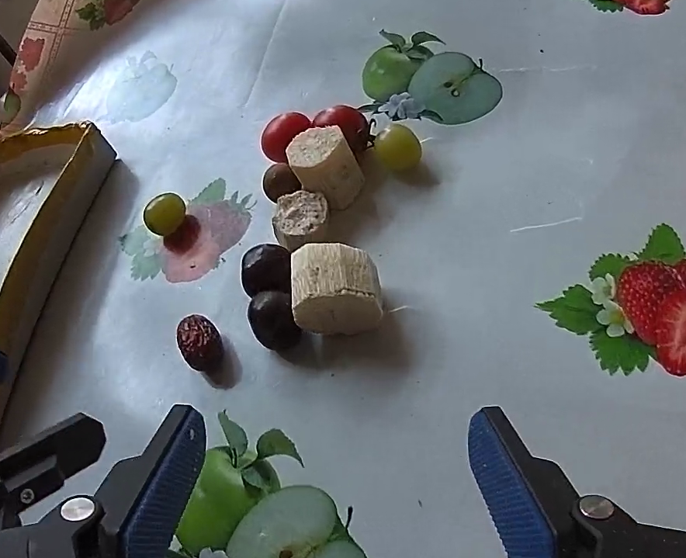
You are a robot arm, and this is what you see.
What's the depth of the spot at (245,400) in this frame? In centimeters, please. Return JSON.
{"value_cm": 20.6}
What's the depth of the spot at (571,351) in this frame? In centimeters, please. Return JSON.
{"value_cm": 17.6}
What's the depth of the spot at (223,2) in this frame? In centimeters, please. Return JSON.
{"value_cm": 37.0}
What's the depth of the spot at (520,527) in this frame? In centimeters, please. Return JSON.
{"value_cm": 7.9}
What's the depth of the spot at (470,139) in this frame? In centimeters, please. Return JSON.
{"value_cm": 25.2}
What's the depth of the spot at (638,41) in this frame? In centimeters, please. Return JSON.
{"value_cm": 24.9}
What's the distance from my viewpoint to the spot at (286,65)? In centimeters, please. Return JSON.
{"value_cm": 32.0}
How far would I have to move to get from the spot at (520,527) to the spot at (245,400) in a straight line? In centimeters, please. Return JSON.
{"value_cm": 14.9}
